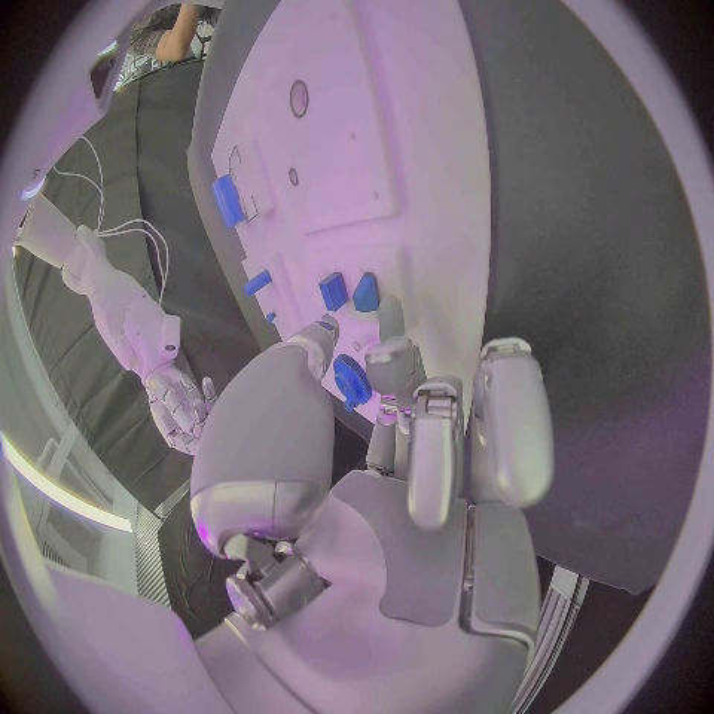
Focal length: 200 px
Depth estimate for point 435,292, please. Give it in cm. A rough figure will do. 12cm.
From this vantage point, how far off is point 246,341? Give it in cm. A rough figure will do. 119cm.
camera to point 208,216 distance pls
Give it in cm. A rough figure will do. 42cm.
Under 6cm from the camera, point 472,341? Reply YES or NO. NO.
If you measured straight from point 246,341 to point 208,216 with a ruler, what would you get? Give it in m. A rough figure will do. 0.86m.
